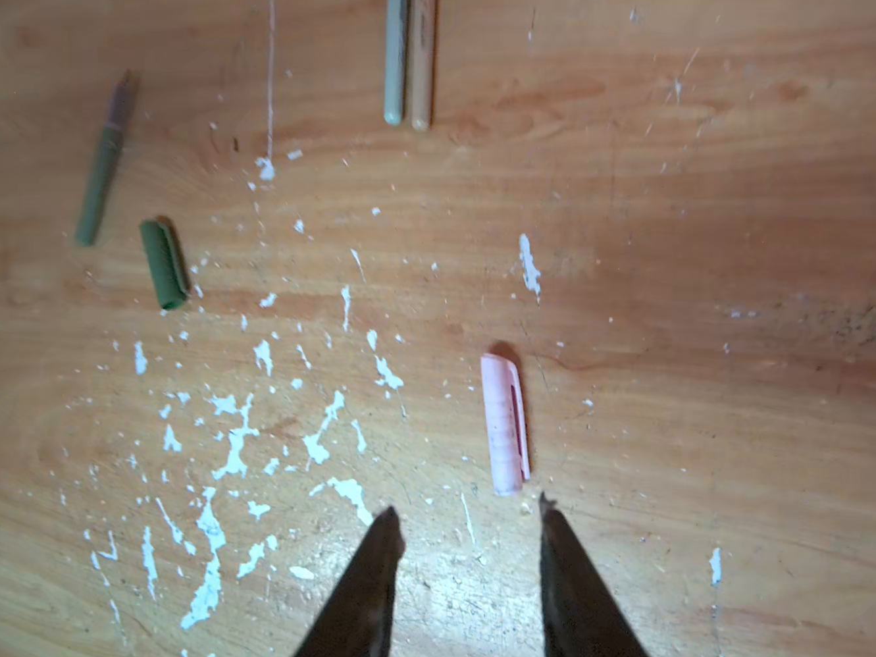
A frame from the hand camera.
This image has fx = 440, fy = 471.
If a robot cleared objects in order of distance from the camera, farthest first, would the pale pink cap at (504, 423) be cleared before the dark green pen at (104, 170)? No
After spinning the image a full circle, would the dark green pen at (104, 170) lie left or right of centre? Left
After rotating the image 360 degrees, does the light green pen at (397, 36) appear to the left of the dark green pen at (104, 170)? No
